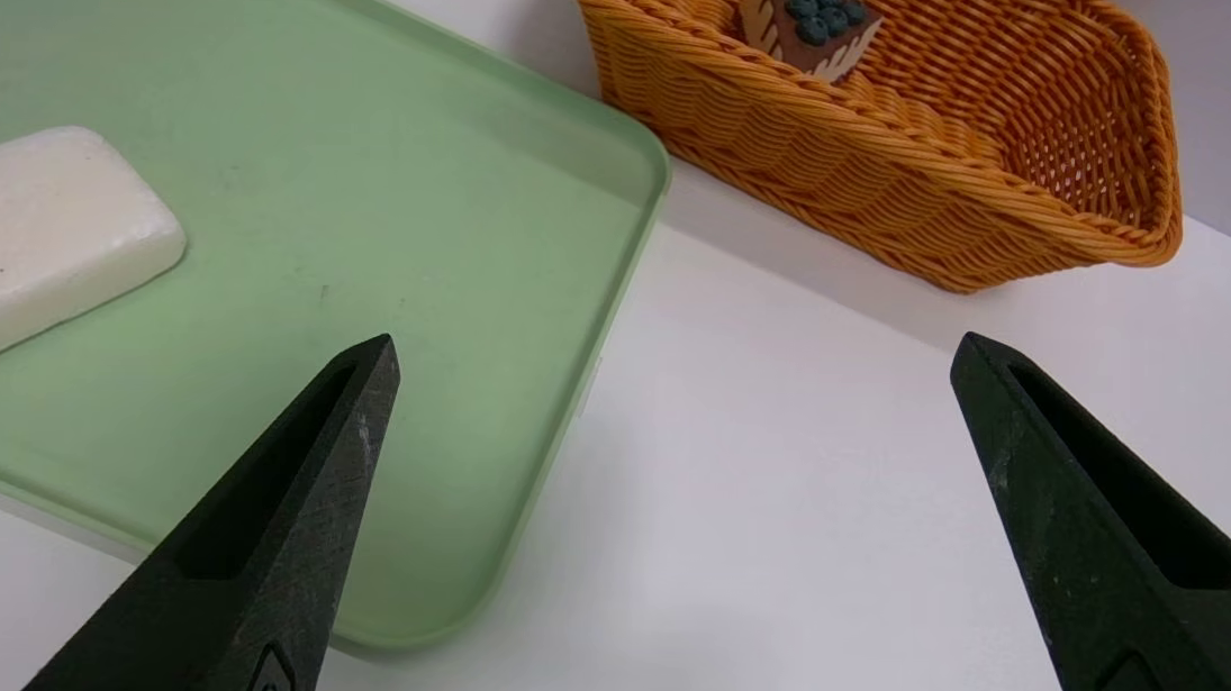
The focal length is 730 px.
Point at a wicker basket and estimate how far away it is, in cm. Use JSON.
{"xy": [1005, 133], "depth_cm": 43.0}
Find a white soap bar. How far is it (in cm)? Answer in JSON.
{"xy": [32, 228], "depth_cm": 23.7}
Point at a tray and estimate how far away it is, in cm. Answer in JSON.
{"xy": [410, 194], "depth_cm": 31.7}
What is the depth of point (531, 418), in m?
0.284
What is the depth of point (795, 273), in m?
0.358
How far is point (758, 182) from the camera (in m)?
0.364
